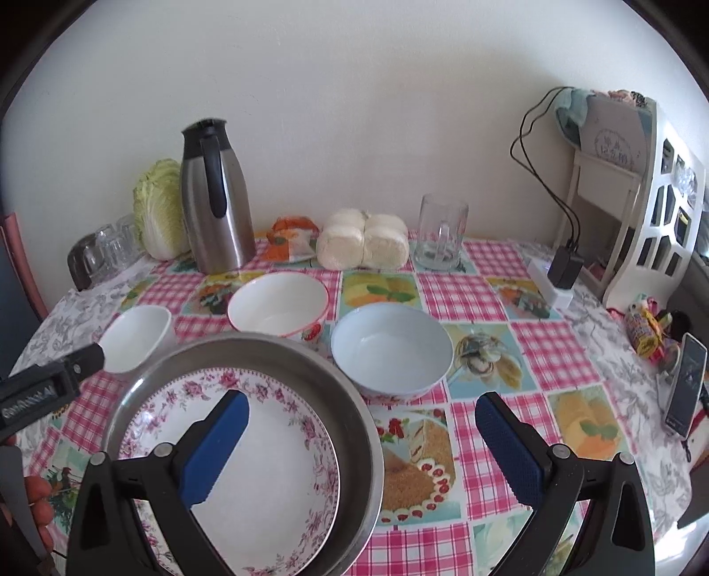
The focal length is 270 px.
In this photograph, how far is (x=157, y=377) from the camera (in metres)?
0.197

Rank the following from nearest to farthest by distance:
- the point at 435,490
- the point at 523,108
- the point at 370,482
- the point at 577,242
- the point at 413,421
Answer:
the point at 370,482, the point at 435,490, the point at 413,421, the point at 577,242, the point at 523,108

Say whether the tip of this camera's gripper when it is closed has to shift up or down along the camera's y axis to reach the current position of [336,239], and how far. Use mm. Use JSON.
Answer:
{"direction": "up", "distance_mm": 147}

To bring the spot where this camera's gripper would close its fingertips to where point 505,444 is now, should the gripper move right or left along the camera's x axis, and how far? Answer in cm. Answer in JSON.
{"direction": "right", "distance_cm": 4.9}

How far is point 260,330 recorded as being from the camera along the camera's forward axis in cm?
32.8

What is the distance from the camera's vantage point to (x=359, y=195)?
22.33 inches

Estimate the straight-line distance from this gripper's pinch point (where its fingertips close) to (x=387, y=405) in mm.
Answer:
144

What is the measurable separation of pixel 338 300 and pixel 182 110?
1.937ft

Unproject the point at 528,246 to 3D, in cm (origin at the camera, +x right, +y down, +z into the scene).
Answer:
(41.2, -16.1, 56.0)

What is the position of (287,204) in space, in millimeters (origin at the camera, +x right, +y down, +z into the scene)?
(-165, -247, 575)

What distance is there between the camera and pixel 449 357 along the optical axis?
0.240 metres

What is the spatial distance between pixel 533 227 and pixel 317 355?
2.207 feet

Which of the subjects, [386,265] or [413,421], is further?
[386,265]

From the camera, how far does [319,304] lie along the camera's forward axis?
0.990 feet

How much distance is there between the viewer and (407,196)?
0.567 metres

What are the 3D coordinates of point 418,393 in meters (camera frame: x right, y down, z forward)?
(0.047, 0.066, 0.211)

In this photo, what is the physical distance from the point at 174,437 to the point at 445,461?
24.1 cm

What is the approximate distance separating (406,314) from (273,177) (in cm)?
45.7

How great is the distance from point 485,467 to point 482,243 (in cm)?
47.1

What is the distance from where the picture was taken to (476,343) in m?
0.322

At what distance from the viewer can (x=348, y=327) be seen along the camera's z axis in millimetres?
274

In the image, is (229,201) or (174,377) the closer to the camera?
(174,377)

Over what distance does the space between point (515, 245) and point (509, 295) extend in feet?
0.737

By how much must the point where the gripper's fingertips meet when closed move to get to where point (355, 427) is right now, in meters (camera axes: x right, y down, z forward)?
(-0.004, 0.047, 0.057)

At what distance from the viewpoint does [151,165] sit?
0.465m

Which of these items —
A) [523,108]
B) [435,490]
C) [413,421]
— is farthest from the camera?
[523,108]

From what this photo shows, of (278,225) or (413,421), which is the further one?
(278,225)
